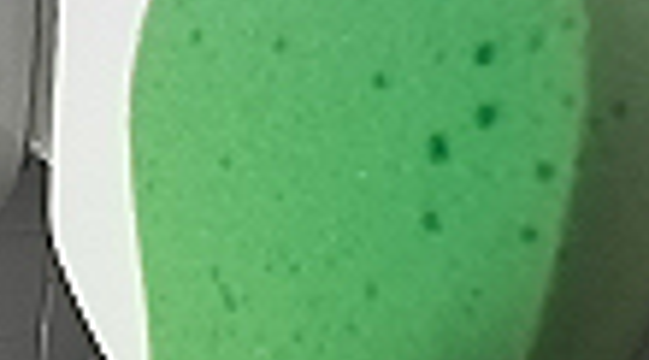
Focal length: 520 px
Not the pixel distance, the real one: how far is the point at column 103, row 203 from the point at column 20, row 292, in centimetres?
50.7 centimetres.
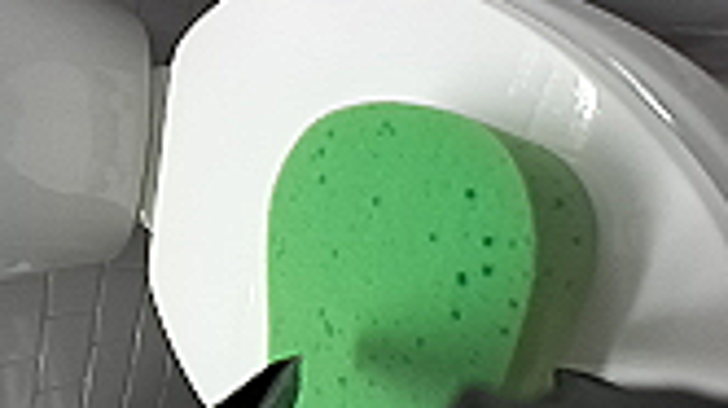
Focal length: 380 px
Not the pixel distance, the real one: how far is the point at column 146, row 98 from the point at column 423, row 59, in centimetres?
32.5 centimetres.
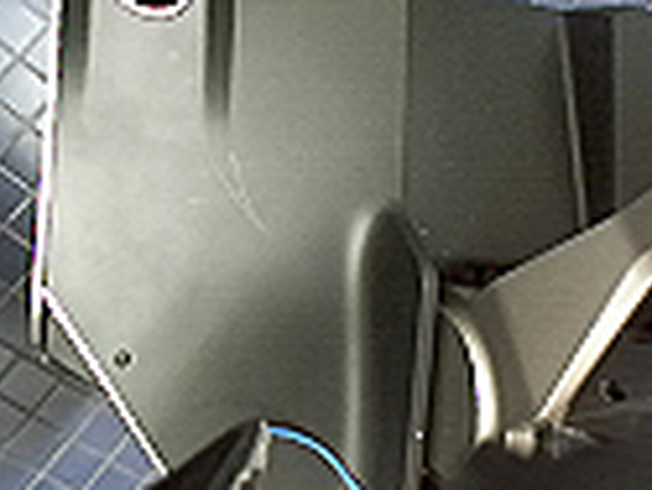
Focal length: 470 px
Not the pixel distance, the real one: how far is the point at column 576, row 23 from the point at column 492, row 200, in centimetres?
19.2 centimetres.
